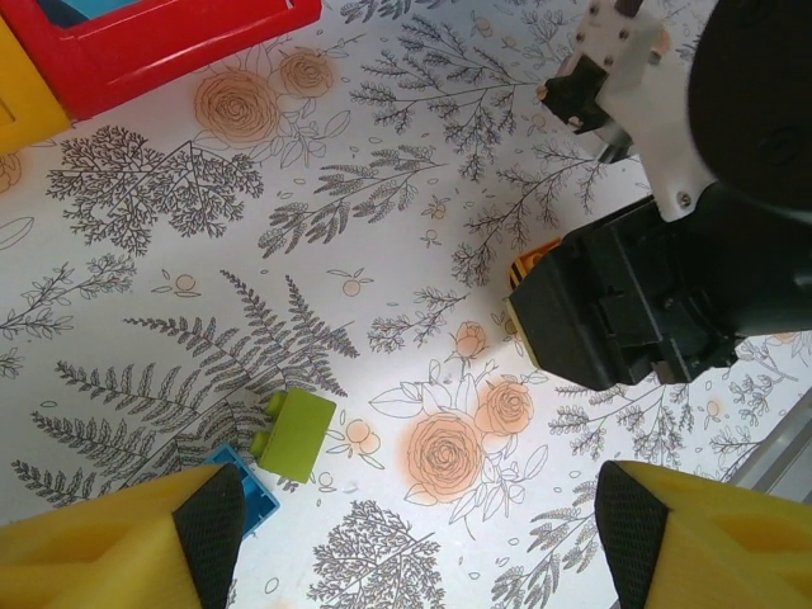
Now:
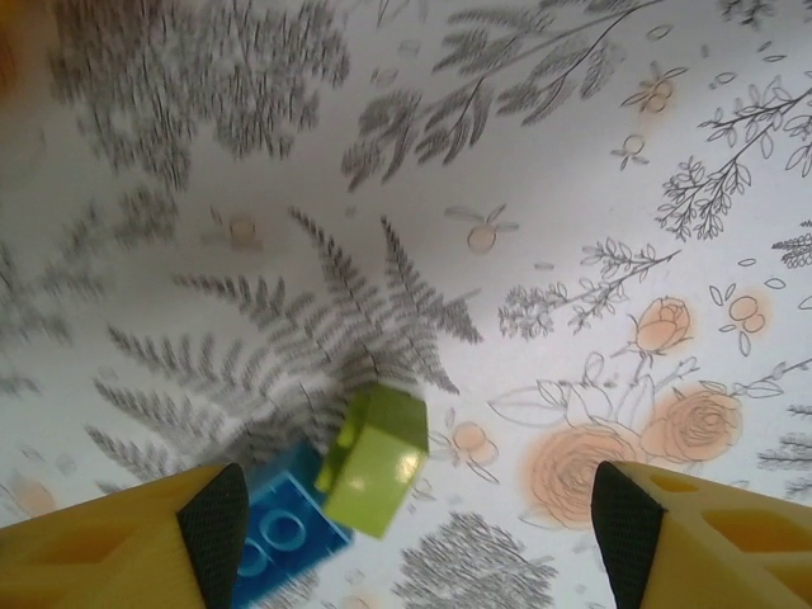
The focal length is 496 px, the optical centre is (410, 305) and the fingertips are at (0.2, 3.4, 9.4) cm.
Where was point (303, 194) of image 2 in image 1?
[231, 260]
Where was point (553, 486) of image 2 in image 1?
[424, 466]
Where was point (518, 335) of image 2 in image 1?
[382, 350]
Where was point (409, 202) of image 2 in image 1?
[303, 265]
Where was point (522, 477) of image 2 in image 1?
[400, 461]
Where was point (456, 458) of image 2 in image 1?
[350, 450]
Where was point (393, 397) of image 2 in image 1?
[304, 396]
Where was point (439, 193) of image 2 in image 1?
[322, 260]
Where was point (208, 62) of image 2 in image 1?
[170, 180]
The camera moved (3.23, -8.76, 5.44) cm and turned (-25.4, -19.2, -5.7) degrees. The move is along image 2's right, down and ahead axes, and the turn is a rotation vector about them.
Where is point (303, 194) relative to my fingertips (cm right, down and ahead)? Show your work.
In image 1: (231, 260)
Lens distortion: small
Without the rotation = (231, 260) rotated by (25.4, 19.2, 5.7) degrees = (411, 10)
Parallax in y = 10 - 194 = -184 px
Pixels from centre = 10 - 305 = -295 px
Depth = (focal length * move down - pixels from centre * move ahead) / parallax = (496 * (-8.76) - (-295) * 5.44) / (-184) = (-4344.96 - (-1604.8)) / (-184) = -2740.16 / (-184) = 14.9 cm
Right of the camera = (x - centre x) * depth / focal length = (303 - 410) * 14.9 / 496 = -3.2 cm
Down from the camera = (y - centre y) * depth / focal length = (194 - 305) * 14.9 / 496 = -3.3 cm
From the fingertips = (right, down, depth) - fingertips = (-3.2, -3.3, 14.9) - (0.2, 3.4, 9.4) = (-3.4, -6.7, 5.5) cm
Is that point where the fingertips would close? no
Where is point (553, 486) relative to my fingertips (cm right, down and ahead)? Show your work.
In image 1: (424, 466)
Lens distortion: small
Without the rotation = (424, 466) rotated by (25.4, 19.2, 5.7) degrees = (591, 251)
Parallax in y = 251 - 486 = -235 px
Pixels from centre = 251 - 305 = -54 px
Depth = (focal length * move down - pixels from centre * move ahead) / parallax = (496 * (-8.76) - (-54) * 5.44) / (-235) = (-4344.96 - (-293.76)) / (-235) = -4051.2 / (-235) = 17.2 cm
Right of the camera = (x - centre x) * depth / focal length = (553 - 410) * 17.2 / 496 = 5.0 cm
Down from the camera = (y - centre y) * depth / focal length = (486 - 305) * 17.2 / 496 = 6.3 cm
From the fingertips = (right, down, depth) - fingertips = (5.0, 6.3, 17.2) - (0.2, 3.4, 9.4) = (4.8, 2.9, 7.8) cm
Is that point where the fingertips would close? no
